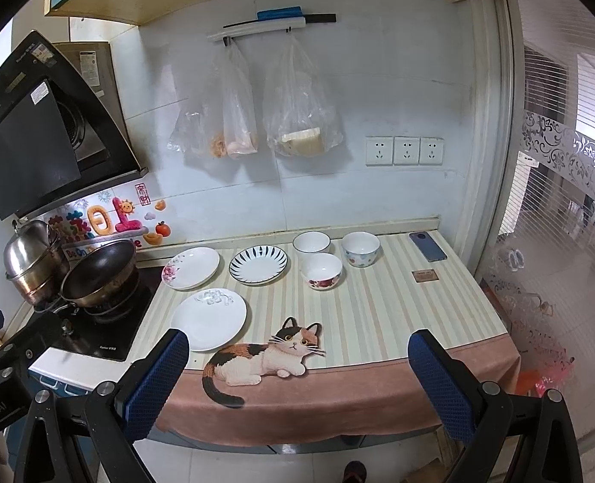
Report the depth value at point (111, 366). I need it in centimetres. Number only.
51.7
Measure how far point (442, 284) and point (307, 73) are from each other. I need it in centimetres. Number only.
66.1
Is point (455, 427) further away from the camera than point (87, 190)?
no
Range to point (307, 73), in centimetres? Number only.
54.7
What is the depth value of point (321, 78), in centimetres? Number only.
61.0
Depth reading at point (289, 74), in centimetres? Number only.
56.9
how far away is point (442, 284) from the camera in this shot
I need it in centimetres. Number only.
66.3
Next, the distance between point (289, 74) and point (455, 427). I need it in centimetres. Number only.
70.4
